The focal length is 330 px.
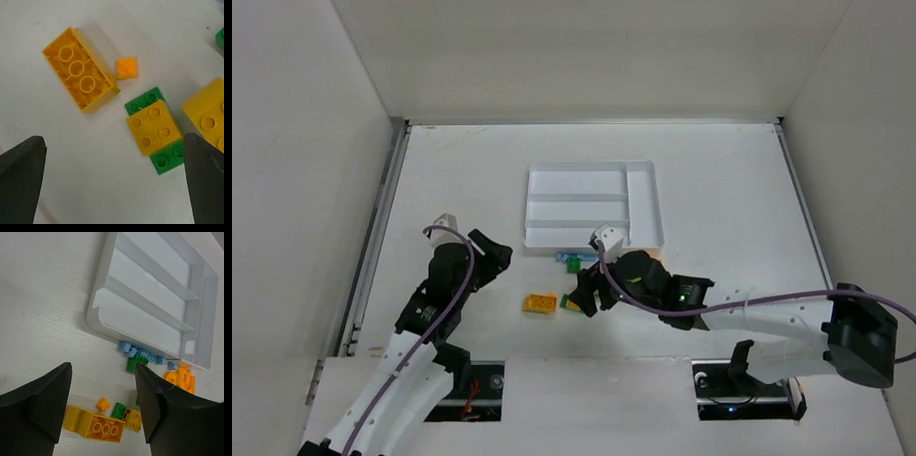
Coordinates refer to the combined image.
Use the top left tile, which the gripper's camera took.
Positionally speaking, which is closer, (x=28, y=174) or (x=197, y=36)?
(x=28, y=174)

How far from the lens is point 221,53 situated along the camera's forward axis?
0.830ft

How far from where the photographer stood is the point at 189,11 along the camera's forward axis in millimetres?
266

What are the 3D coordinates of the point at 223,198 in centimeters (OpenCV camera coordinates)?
(3.1, 2.4, 8.9)

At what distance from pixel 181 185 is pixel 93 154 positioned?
0.078 m

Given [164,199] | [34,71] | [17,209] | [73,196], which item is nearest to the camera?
[17,209]

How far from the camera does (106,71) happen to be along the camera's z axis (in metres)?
0.254

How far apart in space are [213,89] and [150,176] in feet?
0.310

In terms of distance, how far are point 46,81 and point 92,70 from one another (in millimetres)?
70

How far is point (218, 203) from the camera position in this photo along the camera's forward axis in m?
0.094

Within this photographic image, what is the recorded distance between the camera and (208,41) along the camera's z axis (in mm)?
258

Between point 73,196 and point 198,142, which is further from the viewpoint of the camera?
point 73,196

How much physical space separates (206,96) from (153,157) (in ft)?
0.233

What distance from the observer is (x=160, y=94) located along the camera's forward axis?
25.8cm

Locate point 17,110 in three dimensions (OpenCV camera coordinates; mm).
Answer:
(-89, -2, 313)

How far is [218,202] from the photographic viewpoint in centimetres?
9.4

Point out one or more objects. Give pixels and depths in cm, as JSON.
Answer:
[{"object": "bricks", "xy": [78, 69], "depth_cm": 25.7}]

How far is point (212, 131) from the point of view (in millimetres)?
194
